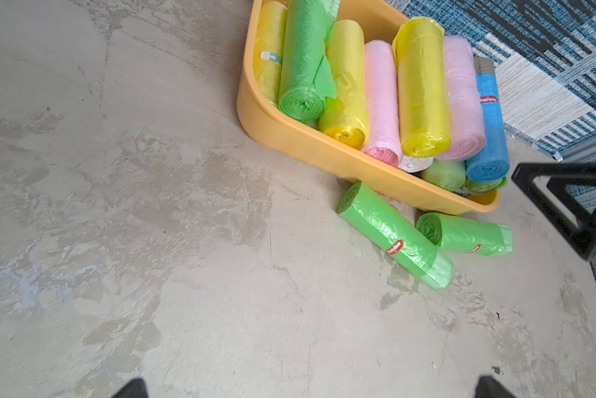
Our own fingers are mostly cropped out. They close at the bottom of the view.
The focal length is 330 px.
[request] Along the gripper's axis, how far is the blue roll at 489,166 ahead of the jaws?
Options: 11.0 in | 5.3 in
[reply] 11.0 in
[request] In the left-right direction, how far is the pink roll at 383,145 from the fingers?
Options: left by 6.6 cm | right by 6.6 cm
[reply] right by 6.6 cm
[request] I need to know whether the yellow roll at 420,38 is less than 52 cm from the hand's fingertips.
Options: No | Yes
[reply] Yes
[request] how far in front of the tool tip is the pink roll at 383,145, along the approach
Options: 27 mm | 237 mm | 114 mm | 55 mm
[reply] 237 mm
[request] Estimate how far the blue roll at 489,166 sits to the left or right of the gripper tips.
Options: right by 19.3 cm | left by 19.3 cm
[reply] right by 19.3 cm
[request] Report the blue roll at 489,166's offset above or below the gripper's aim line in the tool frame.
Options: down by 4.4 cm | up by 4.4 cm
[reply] down by 4.4 cm
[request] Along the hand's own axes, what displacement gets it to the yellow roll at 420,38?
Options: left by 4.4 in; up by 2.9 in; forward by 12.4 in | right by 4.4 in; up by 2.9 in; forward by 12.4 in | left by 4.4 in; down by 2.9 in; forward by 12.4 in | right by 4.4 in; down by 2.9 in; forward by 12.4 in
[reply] right by 4.4 in; up by 2.9 in; forward by 12.4 in
